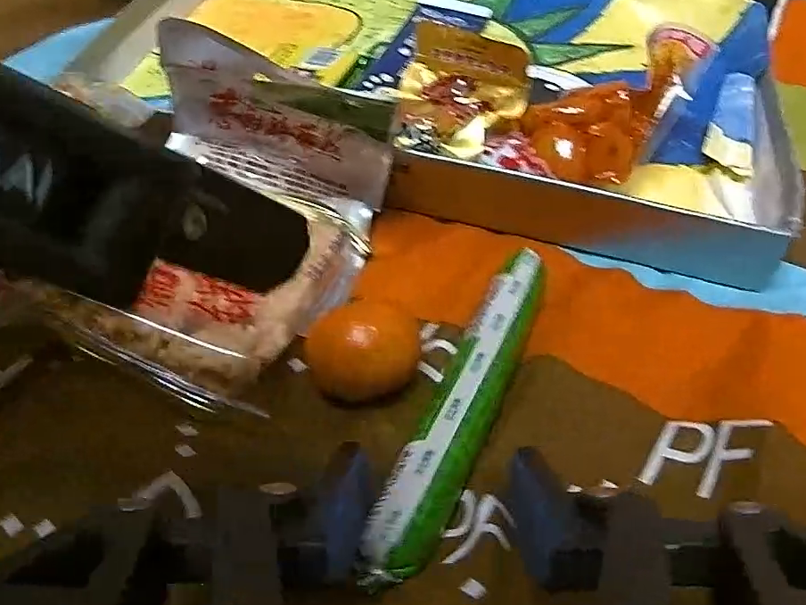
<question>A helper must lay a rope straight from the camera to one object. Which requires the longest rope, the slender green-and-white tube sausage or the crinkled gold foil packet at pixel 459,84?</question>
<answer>the crinkled gold foil packet</answer>
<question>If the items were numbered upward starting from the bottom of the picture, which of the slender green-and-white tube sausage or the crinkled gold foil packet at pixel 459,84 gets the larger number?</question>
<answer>the crinkled gold foil packet</answer>
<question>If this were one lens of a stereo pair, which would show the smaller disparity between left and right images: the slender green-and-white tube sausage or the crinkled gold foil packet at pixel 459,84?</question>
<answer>the crinkled gold foil packet</answer>
